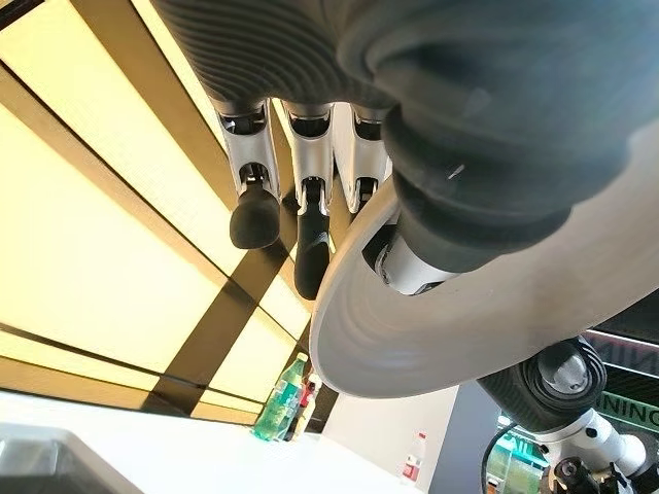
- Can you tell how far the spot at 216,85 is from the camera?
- Close to 3.3 inches.
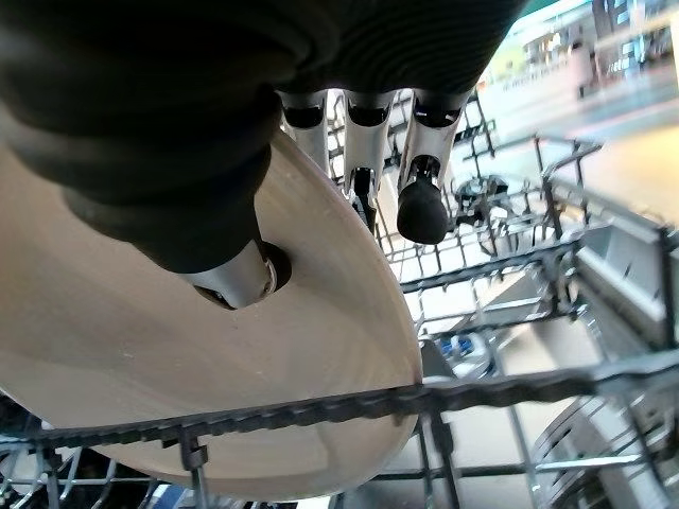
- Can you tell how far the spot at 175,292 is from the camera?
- Close to 5.1 inches.
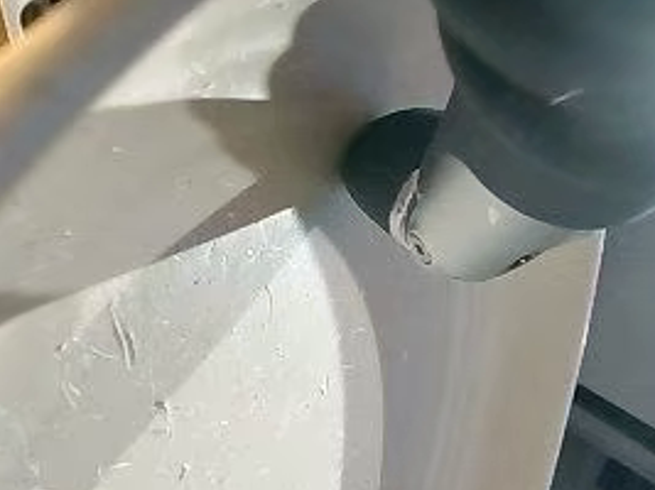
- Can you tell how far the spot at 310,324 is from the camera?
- Close to 5.5 inches.
